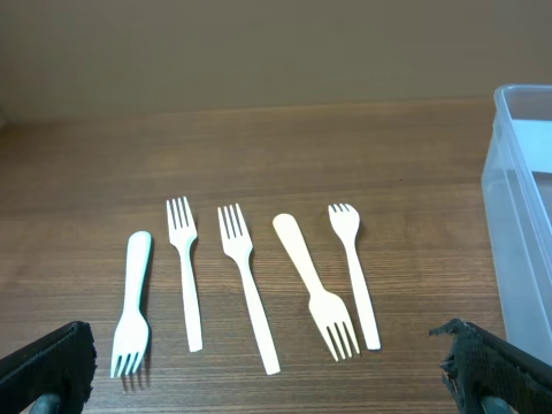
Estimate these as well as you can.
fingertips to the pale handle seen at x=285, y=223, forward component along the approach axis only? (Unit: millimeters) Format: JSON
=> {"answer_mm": 255}
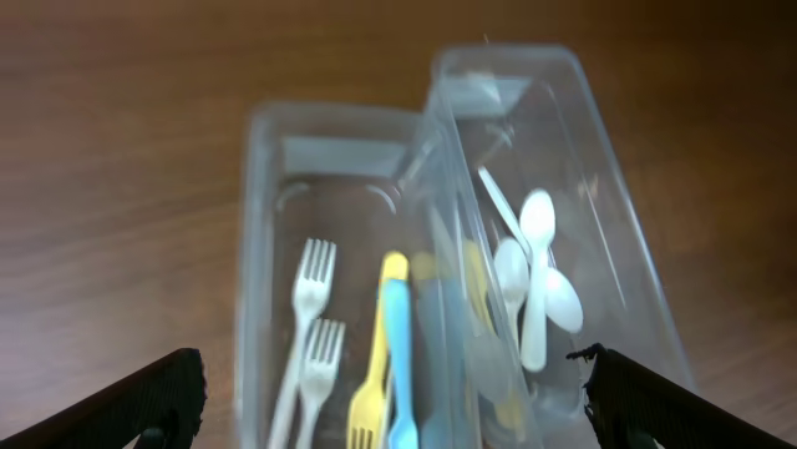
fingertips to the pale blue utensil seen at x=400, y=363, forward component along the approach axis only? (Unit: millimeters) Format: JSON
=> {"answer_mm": 162}
